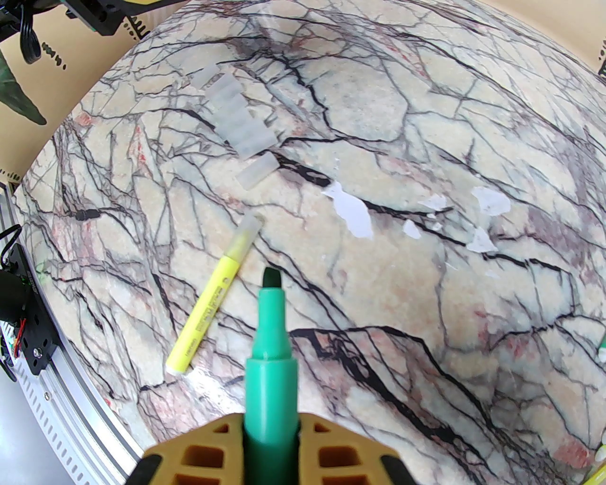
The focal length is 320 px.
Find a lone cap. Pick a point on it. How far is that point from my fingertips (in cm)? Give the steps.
Where the fingertips would meet: pixel (280, 403), depth ≈ 9.0 cm
Lone cap: pixel (257, 169), depth ≈ 26.4 cm
Ahead = object depth - fingertip depth = 26.4 - 9.0 = 17.4 cm
Right of the fingertips ≈ -1.5 cm
Down from the fingertips ≈ -11.2 cm
Total distance = √(ahead² + right² + down²) = √(17.4² + (-1.5)² + (-11.2)²) = 20.7 cm
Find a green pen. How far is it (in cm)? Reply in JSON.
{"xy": [270, 341], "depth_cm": 7.9}
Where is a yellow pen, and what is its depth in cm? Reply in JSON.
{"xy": [208, 312], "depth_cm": 22.1}
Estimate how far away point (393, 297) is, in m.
0.199
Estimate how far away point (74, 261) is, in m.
0.297
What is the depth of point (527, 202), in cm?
18.7
